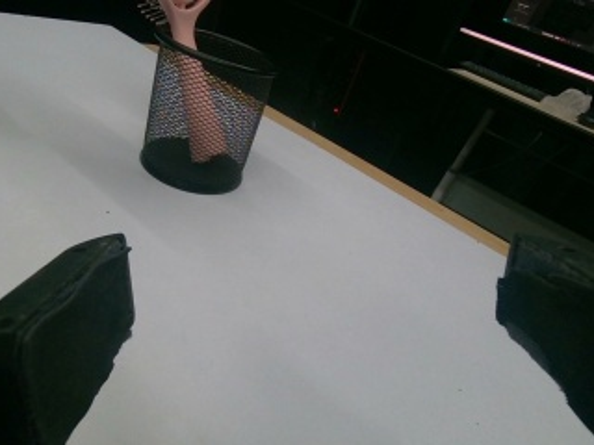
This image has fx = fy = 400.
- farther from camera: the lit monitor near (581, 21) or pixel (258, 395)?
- The lit monitor near (581, 21).
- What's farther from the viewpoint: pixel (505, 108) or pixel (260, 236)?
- The farther one is pixel (505, 108).
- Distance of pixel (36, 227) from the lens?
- Estimated at 0.214 meters.
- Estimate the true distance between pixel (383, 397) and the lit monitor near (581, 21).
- Looks like 1.590 meters.
